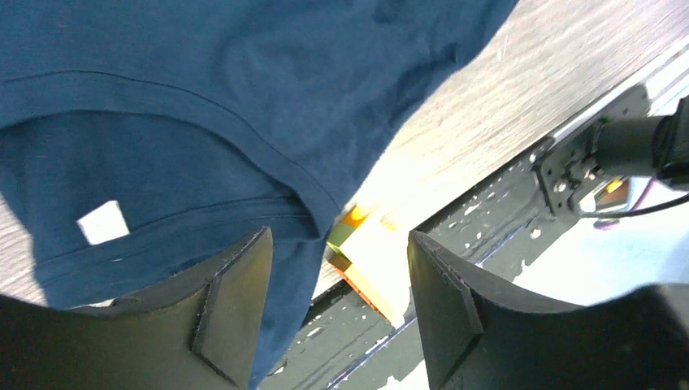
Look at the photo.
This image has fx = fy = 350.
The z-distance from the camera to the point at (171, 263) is 7.1 inches.
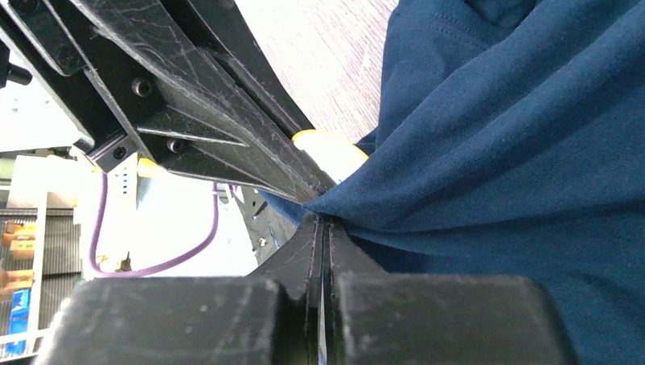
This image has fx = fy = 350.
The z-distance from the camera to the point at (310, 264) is 3.5 inches.
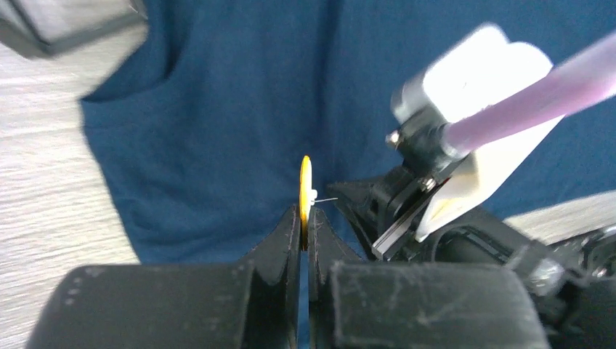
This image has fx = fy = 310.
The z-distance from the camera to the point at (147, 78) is 7.8 inches.
